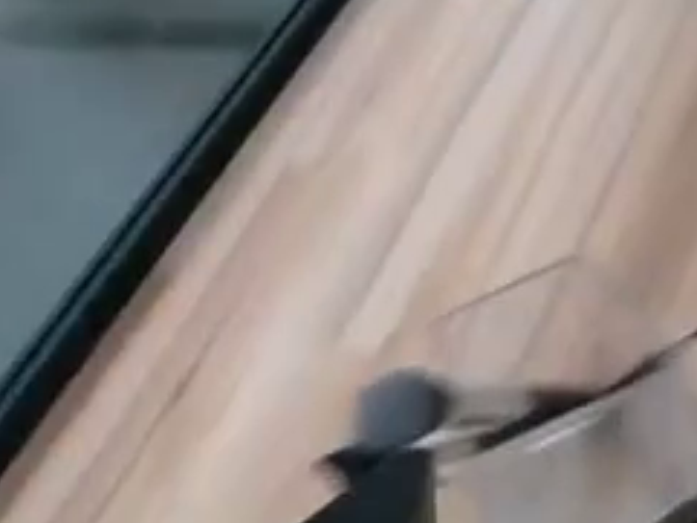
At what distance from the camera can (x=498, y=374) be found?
0.385 m

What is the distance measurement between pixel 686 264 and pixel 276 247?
0.211m

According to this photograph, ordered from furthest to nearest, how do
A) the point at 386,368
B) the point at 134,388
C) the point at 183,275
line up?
the point at 183,275, the point at 134,388, the point at 386,368

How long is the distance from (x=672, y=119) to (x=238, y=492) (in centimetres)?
26.8

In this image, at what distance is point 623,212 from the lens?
41.8 centimetres

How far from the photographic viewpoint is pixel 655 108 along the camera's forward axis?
1.497 feet

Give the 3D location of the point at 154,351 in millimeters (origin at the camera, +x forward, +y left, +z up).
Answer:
(478, 92, -45)

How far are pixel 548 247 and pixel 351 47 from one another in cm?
23.0

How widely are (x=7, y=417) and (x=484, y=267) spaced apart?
0.234 meters

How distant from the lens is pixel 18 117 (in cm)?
265.5

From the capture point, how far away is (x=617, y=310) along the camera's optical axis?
1.255 ft

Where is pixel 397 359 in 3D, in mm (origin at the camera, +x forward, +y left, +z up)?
(412, -23, -44)

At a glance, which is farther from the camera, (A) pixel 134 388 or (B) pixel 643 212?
(A) pixel 134 388

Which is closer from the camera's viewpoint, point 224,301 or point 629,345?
point 629,345

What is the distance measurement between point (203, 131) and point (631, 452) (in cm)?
32.9

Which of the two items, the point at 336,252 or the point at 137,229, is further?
the point at 137,229

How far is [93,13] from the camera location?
294.0 cm

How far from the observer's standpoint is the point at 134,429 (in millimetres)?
448

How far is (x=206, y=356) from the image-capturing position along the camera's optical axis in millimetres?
460

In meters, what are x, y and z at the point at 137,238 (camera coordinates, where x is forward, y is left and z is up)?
(0.517, 0.107, 0.011)

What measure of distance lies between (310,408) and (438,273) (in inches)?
3.39

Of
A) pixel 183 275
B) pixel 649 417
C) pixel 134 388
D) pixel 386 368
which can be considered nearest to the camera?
pixel 649 417

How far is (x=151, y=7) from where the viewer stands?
2.842 metres
